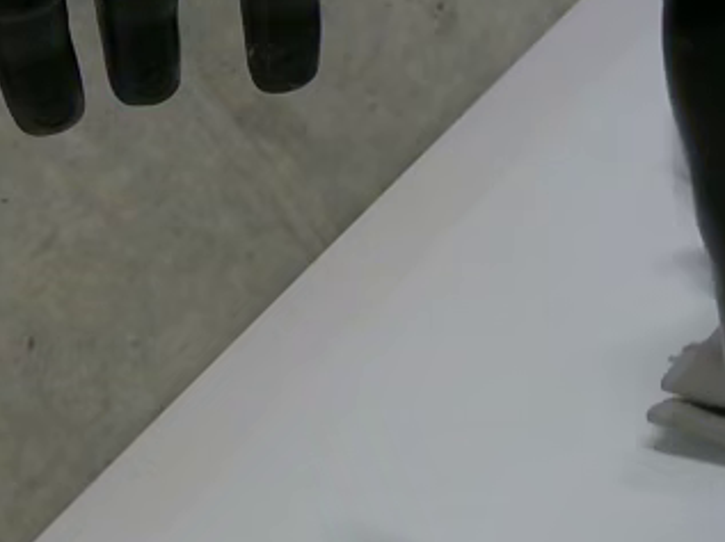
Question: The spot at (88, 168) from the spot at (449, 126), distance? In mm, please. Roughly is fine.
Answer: ~301 mm

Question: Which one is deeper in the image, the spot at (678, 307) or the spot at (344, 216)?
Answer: The spot at (344, 216), by depth.

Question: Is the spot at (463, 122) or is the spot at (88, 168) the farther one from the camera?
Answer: The farther one is the spot at (463, 122).

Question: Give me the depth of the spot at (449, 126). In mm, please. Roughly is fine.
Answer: Approximately 766 mm.

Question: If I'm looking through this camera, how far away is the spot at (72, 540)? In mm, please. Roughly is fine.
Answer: Somewhere near 551 mm.

